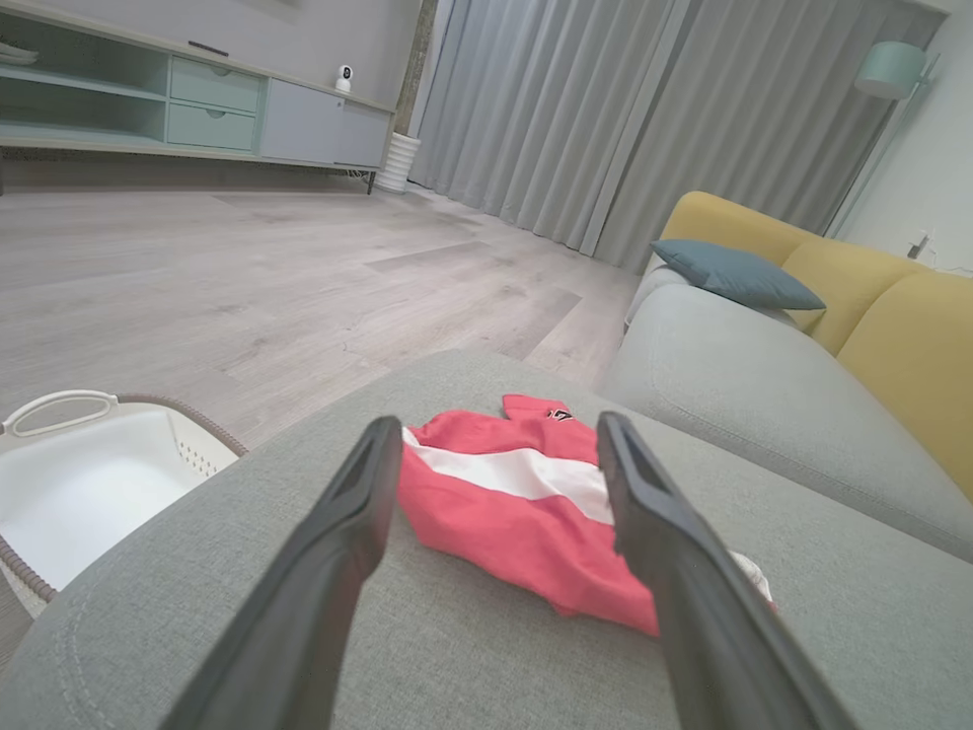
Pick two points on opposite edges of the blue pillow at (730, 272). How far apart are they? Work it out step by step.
True size ~ 63.9 cm
Opposite edges: (653, 243), (823, 308)
Apparent size = sqrt((823 - 653)**2 + (308 - 243)**2) = 182 px
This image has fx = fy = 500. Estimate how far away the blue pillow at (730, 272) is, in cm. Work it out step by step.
Depth = focal length * true size / apparent size = 500 * 63.9 / 182 = 175.5 cm
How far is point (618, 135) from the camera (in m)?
3.463
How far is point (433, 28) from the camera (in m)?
3.265
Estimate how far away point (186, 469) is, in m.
0.617
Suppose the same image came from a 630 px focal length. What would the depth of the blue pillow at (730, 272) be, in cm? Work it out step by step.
Depth = focal length * true size / apparent size = 630 * 63.9 / 182 = 221.2 cm
